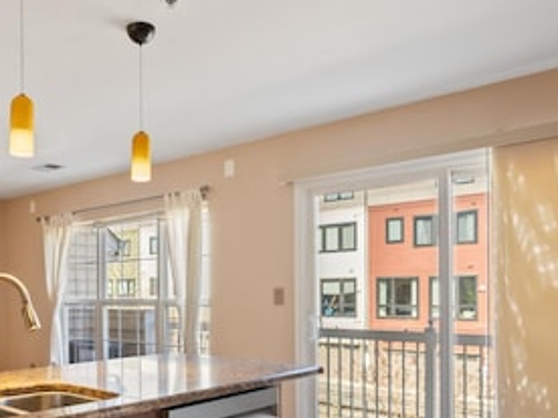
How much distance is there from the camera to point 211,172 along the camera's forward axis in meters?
4.44

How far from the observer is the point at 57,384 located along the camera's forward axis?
1.82 metres

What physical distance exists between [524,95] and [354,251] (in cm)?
123

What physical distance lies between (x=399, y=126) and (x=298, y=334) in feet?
4.81

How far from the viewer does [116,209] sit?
5031 millimetres

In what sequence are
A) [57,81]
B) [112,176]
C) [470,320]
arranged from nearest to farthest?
1. [57,81]
2. [470,320]
3. [112,176]

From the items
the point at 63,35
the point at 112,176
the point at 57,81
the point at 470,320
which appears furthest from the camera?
the point at 112,176

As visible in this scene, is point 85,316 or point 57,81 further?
point 85,316

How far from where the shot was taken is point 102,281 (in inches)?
206

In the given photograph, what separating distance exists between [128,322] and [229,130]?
7.09 ft

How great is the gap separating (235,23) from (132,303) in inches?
126

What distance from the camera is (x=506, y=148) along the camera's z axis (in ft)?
11.0

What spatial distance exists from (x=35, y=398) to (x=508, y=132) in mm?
2729

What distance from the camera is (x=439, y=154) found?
11.6ft

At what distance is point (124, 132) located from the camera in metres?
3.88

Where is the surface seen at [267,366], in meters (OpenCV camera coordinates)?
(-0.06, 0.69, 2.41)

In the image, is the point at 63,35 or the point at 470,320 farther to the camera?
the point at 470,320

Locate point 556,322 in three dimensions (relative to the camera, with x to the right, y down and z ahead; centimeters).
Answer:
(134, 59, 309)

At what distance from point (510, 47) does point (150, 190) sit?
2.84 m

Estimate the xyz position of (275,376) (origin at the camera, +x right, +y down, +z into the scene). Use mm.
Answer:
(-21, 652, 2134)

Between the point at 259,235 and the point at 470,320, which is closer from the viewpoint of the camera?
the point at 470,320

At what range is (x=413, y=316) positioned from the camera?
3.61 m

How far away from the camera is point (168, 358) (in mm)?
2644
